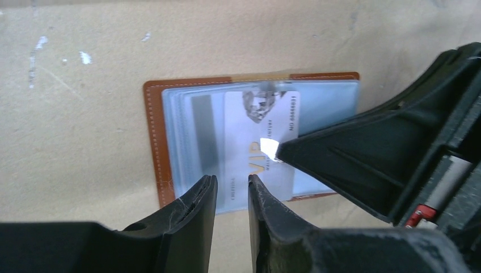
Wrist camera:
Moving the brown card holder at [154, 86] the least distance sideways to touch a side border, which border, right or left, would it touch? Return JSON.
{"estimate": "left"}
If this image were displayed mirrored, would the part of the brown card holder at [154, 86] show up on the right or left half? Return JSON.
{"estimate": "right"}
